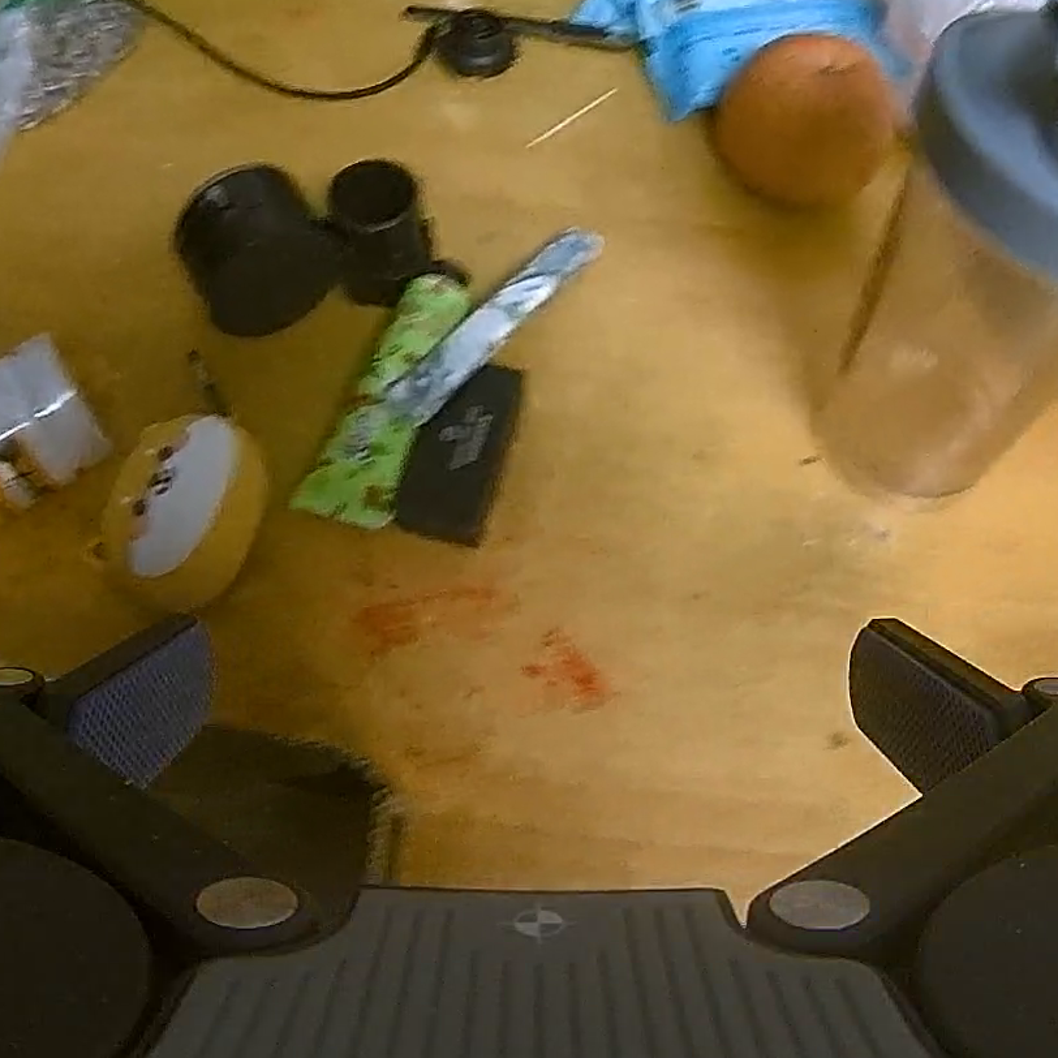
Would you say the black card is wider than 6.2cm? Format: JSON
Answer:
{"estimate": false}
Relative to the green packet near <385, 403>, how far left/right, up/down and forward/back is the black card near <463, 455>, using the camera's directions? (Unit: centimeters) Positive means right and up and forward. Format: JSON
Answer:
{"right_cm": 2.9, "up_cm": -1.8, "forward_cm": -0.5}
